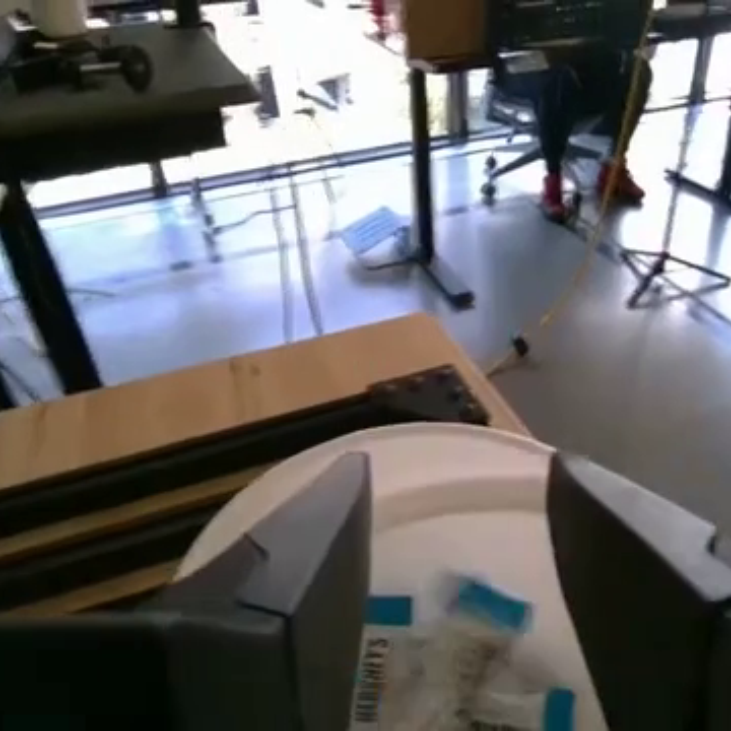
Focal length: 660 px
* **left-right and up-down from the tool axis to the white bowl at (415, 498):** left: 0.3 in and down: 3.4 in
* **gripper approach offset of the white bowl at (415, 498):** 5.3 in
